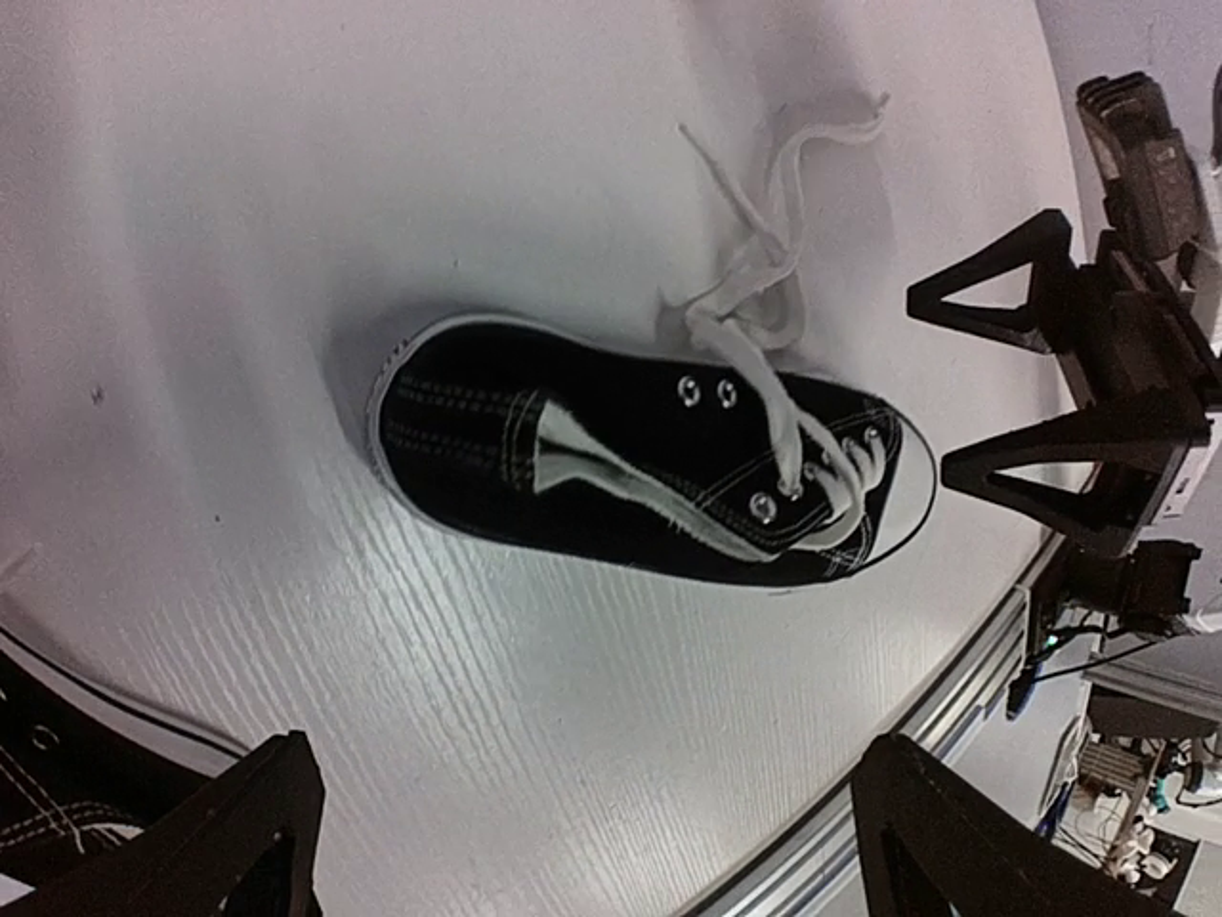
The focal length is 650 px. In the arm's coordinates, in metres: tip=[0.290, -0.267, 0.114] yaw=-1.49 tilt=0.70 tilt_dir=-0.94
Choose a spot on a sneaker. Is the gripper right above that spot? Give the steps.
Sneaker: pixel (728, 469)
Going straight down, the gripper lands at: (381, 589)
Offset right in the image: about 0.089 m
Offset up in the image: about 0.036 m
Image right, in the arm's axes = (cos(yaw), sin(yaw)) = (cos(-1.49), sin(-1.49)) = (0.081, -0.997)
Image up, in the arm's axes = (-sin(yaw), cos(yaw)) = (0.997, 0.081)
Move = offset right * image right + offset up * image up = 0.089 * (0.081, -0.997) + 0.036 * (0.997, 0.081) = (0.043, -0.086) m
Target = tip + move = (0.290, -0.267) + (0.043, -0.086) = (0.333, -0.353) m
Distance to move = sqrt(0.043^2 + (-0.086)^2) = 0.096 m
Lined up (within 0.02 m)? 0.096 >= 0.02, so no
